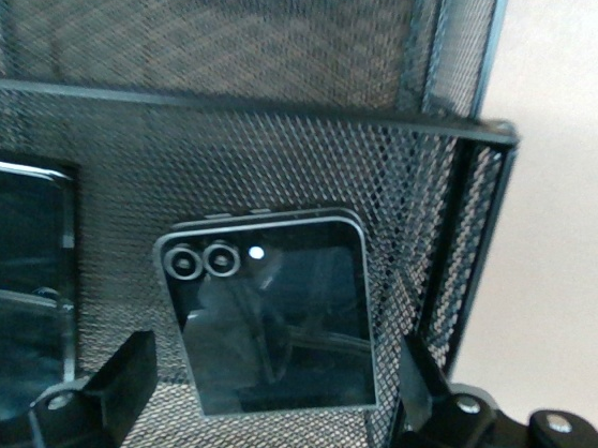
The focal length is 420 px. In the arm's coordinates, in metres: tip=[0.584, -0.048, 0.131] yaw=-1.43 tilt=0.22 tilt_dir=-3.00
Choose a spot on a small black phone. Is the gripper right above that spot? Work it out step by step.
Small black phone: at (267, 290)
Going straight down, the gripper lands at: (284, 314)
Offset right in the picture ≈ -0.007 m
Offset up in the picture ≈ 0.014 m
Picture right, in the arm's axes = (cos(yaw), sin(yaw)) = (cos(-1.43), sin(-1.43)) = (0.140, -0.990)
Picture up, in the arm's axes = (-sin(yaw), cos(yaw)) = (0.990, 0.140)
Move = offset right × picture right + offset up × picture up = -0.007 × (0.140, -0.990) + 0.014 × (0.990, 0.140) = (0.013, 0.009) m
Target = tip + move = (0.584, -0.048) + (0.013, 0.009) = (0.597, -0.039) m
Distance to move = √(0.013² + 0.009²) = 0.016 m
Lined up (within 0.02 m)? 0.016 < 0.02, so yes
